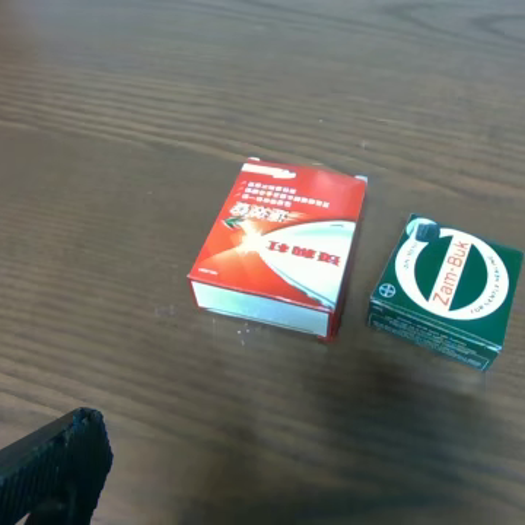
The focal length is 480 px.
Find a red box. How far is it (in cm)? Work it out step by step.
Location: (267, 274)
Edge pixels: (213, 227), (349, 260)
Size in pixels = √((349 - 213)² + (260 - 227)²) = 140 px
Actual size ≈ 7.0 cm
Depth = focal length × actual size / size in pixels = 480 × 7.0 / 140 = 24.0 cm
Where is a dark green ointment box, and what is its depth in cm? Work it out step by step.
Location: (445, 286)
Edge pixels: (386, 265), (510, 314)
Size in pixels = √((510 - 386)² + (314 - 265)²) = 133 px
Actual size ≈ 6.1 cm
Depth = focal length × actual size / size in pixels = 480 × 6.1 / 133 = 22.0 cm
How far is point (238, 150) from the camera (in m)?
0.320
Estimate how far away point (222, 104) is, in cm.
35.1
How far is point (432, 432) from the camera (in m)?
0.211
